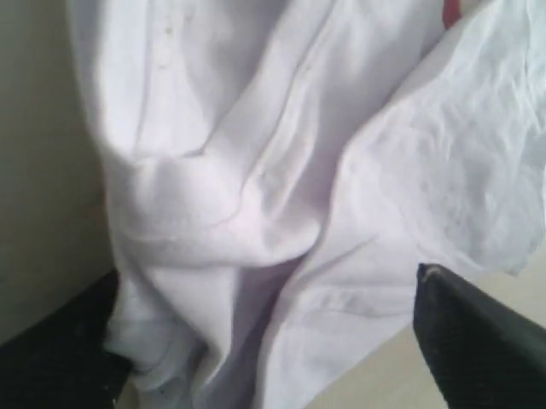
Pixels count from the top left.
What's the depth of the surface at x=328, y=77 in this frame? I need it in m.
About 0.148 m from the camera.

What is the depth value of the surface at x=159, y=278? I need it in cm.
I'd estimate 10.7 cm.

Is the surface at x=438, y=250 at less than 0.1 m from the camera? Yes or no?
no

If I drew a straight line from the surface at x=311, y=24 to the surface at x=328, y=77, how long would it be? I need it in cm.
My estimate is 2.2 cm.

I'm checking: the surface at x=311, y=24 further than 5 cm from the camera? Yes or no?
yes

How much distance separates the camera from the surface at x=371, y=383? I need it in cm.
That's 24.5 cm.

